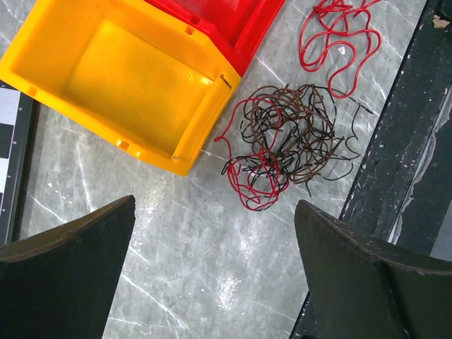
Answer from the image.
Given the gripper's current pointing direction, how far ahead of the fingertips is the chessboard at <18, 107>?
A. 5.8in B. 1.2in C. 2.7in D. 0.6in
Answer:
A. 5.8in
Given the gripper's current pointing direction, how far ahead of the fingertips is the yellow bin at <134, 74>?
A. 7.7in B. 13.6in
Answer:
A. 7.7in
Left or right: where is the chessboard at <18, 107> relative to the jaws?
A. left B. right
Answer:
A. left
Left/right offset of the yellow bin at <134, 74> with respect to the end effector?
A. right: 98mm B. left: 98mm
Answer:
B. left: 98mm
